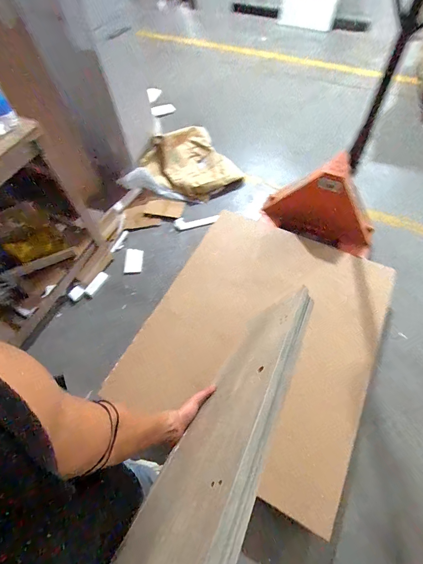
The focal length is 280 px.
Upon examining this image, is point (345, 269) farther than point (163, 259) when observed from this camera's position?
No

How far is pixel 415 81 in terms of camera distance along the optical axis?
2.092 m

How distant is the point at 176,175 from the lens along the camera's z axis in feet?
6.482

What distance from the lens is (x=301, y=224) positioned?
1605 millimetres

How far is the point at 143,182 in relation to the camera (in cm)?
195.6

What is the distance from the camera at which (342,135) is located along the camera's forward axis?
2272 mm

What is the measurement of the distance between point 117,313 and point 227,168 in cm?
122.2

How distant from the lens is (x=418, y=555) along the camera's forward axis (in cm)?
107.1

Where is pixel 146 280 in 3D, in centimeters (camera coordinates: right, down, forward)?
(-39.6, -1.0, 171.6)

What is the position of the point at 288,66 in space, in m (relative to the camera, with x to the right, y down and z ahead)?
(0.586, -1.643, 2.149)

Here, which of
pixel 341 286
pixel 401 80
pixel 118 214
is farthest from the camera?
pixel 401 80

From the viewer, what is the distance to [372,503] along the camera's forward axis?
4.013ft

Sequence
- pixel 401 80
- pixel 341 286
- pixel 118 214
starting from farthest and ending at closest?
1. pixel 401 80
2. pixel 118 214
3. pixel 341 286

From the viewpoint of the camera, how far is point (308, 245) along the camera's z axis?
1594mm

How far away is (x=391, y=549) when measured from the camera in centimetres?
109.9

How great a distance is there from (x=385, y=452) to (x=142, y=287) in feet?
4.940

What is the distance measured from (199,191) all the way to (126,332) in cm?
108.4

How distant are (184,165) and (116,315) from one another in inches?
45.69

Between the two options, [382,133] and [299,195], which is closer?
[299,195]

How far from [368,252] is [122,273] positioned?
4.734 feet

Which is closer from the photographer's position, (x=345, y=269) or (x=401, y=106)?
(x=345, y=269)

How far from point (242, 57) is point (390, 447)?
2.845 m

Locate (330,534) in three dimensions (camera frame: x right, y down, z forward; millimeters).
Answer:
(434, 922, 1031)
